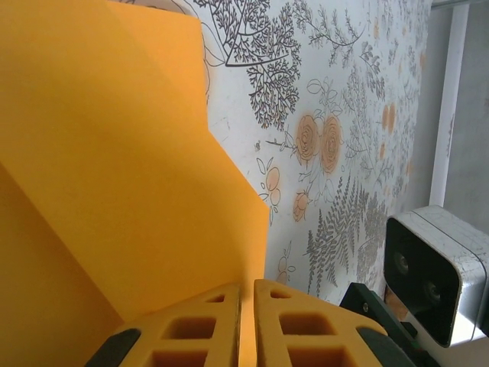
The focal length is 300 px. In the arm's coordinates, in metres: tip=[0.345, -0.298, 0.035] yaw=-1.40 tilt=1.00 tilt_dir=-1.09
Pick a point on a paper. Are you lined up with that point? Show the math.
Paper: pixel (114, 154)
Where the gripper would land if lowered straight down: (190, 275)
Gap right in the picture ≈ -0.029 m
Gap up in the picture ≈ 0.046 m
Picture right, in the arm's axes = (cos(yaw), sin(yaw)) = (cos(-1.40), sin(-1.40)) = (0.170, -0.985)
Picture up, in the arm's axes = (-sin(yaw), cos(yaw)) = (0.985, 0.170)
Move = gap right * picture right + gap up * picture up = -0.029 * (0.170, -0.985) + 0.046 * (0.985, 0.170) = (0.040, 0.036) m
New position = tip + move = (0.345, -0.298) + (0.040, 0.036) = (0.385, -0.262) m
Distance to move = sqrt(0.040^2 + 0.036^2) = 0.054 m
Lined up (within 0.02 m)? 0.054 >= 0.02, so no
